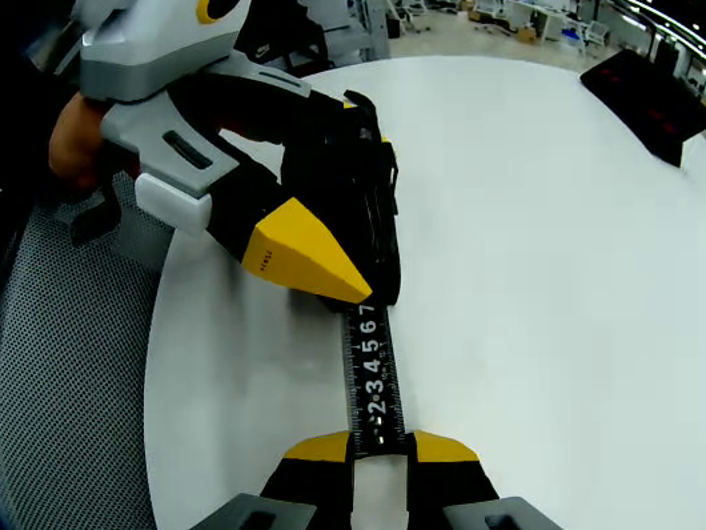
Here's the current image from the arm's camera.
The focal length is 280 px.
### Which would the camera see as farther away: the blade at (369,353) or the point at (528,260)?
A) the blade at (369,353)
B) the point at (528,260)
B) the point at (528,260)

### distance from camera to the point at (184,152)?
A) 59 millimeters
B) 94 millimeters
B) 94 millimeters

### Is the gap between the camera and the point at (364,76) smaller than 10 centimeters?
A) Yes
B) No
B) No

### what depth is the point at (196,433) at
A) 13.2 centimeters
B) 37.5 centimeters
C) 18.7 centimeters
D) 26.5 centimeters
A) 13.2 centimeters

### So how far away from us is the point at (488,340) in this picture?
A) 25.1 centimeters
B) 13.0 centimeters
B) 13.0 centimeters

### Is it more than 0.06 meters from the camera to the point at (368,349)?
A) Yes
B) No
A) Yes

